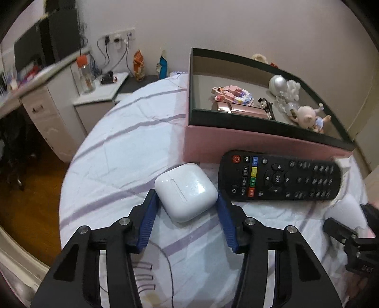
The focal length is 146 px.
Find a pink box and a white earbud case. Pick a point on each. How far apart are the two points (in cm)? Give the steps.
Pink box: pixel (248, 142), depth ≈ 11.7 cm
White earbud case: pixel (186, 190), depth ≈ 10.5 cm
Offset across the image ≈ 6.5 cm
Depth offset = 11.7 − 10.5 = 1.2 cm
Total distance = √(offset across the image² + depth offset²) = √(6.5² + 1.2²) = 6.6 cm
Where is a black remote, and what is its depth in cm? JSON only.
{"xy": [280, 176], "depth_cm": 10.8}
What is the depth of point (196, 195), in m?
0.103
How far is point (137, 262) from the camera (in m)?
0.080
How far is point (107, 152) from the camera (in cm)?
13.6
